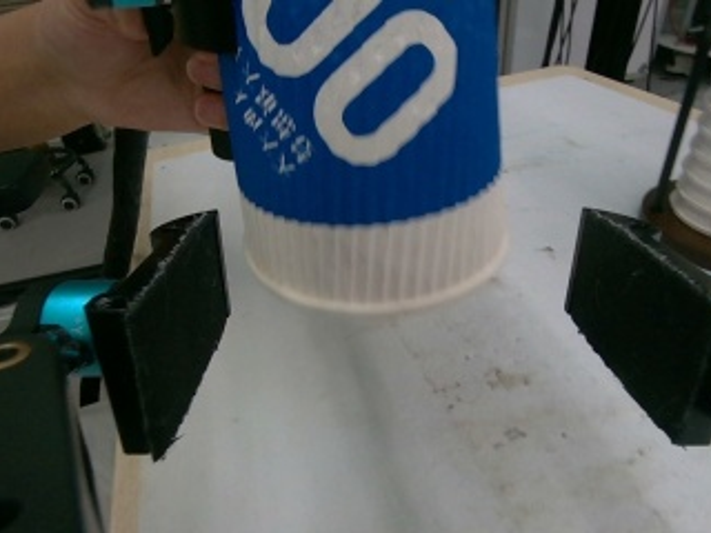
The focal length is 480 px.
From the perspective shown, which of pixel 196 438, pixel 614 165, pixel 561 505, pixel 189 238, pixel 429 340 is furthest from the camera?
pixel 614 165

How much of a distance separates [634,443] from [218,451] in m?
0.183

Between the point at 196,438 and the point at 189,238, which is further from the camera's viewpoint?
the point at 196,438

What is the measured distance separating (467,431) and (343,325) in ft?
0.308

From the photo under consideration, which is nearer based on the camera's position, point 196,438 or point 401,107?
point 401,107

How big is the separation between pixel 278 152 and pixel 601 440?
0.625ft

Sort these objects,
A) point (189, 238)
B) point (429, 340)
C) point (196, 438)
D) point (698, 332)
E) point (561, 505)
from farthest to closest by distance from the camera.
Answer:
point (429, 340) > point (196, 438) > point (561, 505) > point (189, 238) > point (698, 332)

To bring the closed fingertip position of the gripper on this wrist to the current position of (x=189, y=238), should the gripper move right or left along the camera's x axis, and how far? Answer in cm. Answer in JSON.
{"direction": "left", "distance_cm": 4.2}

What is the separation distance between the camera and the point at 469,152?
0.313ft

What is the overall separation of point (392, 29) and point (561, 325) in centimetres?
22.1

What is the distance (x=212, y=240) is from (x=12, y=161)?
0.360 meters

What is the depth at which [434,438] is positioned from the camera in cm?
21.6

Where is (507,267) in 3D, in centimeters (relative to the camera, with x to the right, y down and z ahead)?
(9.7, 0.1, 30.6)

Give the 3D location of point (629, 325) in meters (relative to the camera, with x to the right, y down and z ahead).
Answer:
(0.052, 0.011, 0.090)

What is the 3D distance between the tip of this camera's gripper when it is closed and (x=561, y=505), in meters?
0.135

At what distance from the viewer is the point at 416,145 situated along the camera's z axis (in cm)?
9.1

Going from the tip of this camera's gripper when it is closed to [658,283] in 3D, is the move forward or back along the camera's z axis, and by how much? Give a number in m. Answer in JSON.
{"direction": "back", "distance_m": 0.030}

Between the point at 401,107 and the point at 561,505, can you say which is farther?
the point at 561,505

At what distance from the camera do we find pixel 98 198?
1.827m

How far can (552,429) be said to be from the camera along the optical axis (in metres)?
0.213

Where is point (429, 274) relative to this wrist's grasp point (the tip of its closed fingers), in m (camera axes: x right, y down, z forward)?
(0.006, -0.005, -0.011)

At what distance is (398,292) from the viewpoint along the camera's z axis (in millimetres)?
101

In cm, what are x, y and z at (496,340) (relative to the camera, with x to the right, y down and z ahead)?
(7.6, 4.0, 25.8)

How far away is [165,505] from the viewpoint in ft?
0.668

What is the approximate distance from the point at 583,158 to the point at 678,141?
0.407 ft

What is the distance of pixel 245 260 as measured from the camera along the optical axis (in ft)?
1.118

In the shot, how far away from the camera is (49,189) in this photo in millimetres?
1929
